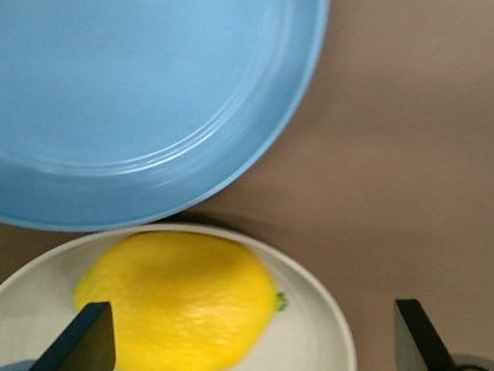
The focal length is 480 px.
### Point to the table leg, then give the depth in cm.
Not found.

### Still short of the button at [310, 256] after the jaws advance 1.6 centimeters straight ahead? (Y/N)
Not in frame.

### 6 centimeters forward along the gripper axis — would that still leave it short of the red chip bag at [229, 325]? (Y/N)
Not in frame.

